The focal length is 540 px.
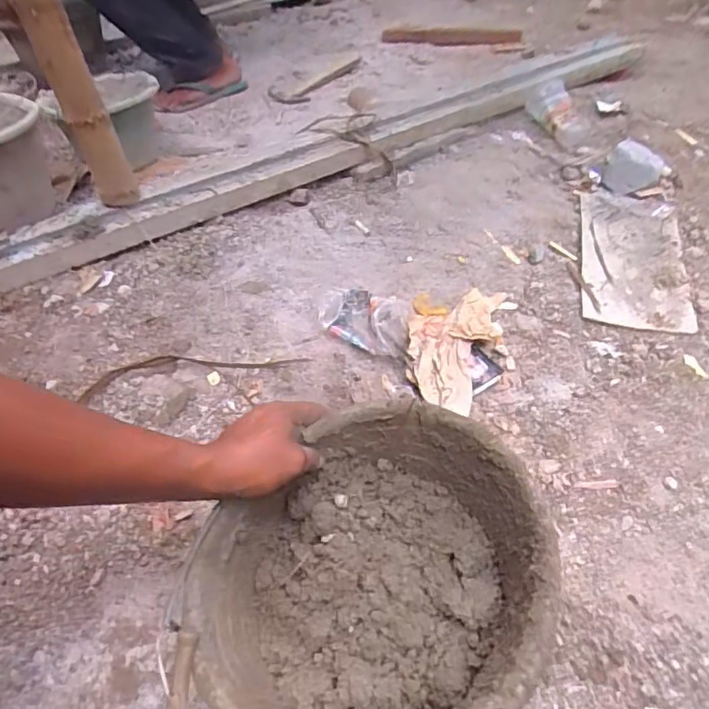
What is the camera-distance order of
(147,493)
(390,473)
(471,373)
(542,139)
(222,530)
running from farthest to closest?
1. (542,139)
2. (471,373)
3. (390,473)
4. (222,530)
5. (147,493)

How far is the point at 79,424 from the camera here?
373 millimetres

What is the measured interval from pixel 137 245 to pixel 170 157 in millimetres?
416

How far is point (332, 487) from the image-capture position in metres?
0.53

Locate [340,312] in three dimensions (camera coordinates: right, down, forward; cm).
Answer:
(-2.2, -6.7, 84.9)

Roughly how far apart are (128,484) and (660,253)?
0.99 meters

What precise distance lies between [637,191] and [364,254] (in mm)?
621

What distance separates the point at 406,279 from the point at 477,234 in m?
0.22

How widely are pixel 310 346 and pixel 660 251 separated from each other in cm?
69.2

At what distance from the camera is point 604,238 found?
3.379ft

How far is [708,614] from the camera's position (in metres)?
0.58

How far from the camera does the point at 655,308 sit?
35.76 inches

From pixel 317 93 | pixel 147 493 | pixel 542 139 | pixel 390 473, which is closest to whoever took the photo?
pixel 147 493

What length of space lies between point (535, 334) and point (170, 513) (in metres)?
0.60

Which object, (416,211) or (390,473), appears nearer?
(390,473)

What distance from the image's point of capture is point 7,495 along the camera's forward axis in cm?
37.1

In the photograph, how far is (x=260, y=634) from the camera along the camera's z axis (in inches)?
19.48

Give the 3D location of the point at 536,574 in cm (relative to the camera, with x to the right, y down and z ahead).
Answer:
(14.0, 17.0, 41.4)

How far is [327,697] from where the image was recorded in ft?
1.44

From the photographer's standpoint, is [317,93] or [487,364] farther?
[317,93]

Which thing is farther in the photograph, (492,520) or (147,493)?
(492,520)

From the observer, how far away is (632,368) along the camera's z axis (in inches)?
32.75

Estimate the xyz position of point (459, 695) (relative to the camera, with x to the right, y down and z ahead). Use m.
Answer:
(0.082, 0.265, 0.418)
